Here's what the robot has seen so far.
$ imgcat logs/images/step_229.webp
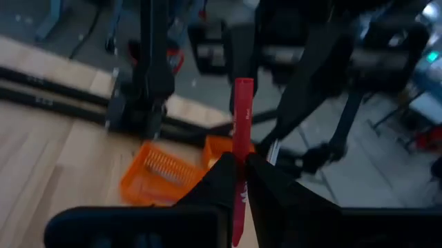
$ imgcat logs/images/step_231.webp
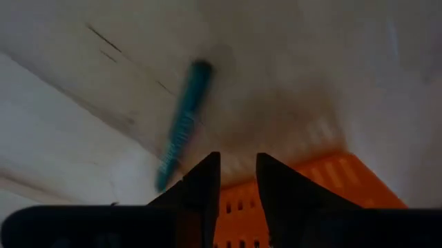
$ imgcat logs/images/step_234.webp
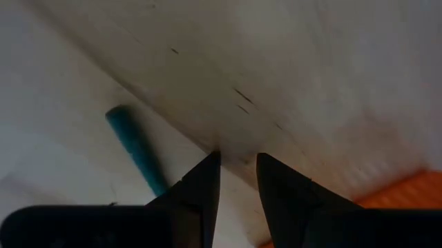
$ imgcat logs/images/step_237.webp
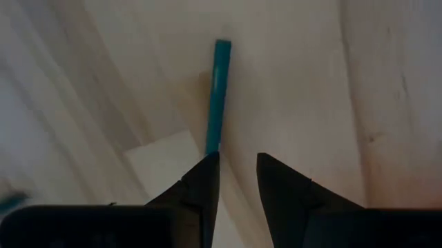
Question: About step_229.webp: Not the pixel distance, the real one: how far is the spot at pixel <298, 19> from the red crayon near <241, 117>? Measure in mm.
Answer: 131

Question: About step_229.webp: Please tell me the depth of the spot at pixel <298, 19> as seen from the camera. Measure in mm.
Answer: 187

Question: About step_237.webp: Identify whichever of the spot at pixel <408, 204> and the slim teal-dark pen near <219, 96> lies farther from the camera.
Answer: spot at pixel <408, 204>

